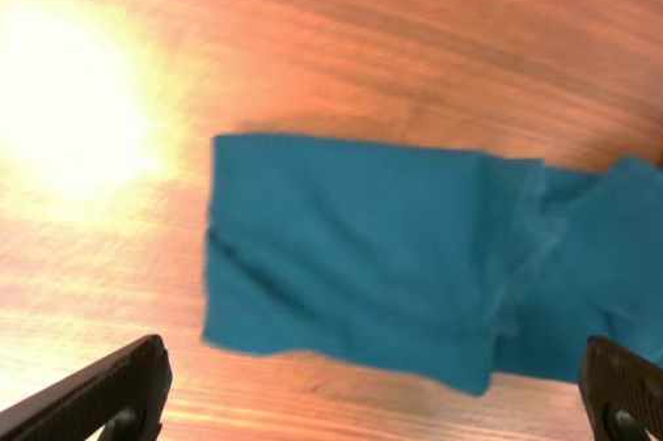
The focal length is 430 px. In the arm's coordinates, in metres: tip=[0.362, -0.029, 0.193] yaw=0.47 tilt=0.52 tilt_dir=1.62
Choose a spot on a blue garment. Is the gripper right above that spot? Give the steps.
Blue garment: at (439, 264)
Going straight down, the gripper lands at: (308, 261)
Error right in the picture ~ 0.093 m
Error up in the picture ~ -0.004 m
Picture right, in the arm's axes = (cos(yaw), sin(yaw)) = (cos(0.47), sin(0.47)) = (0.892, 0.453)
Picture up, in the arm's axes = (-sin(yaw), cos(yaw)) = (-0.453, 0.892)
Move = error right * picture right + error up * picture up = 0.093 * (0.892, 0.453) + (-0.004) * (-0.453, 0.892) = (0.085, 0.039) m
Target = tip + move = (0.362, -0.029) + (0.085, 0.039) = (0.447, 0.010) m
Length of the move = sqrt(0.085**2 + 0.039**2) = 0.094 m
Lined up (within 0.02 m)? 0.094 >= 0.02, so no
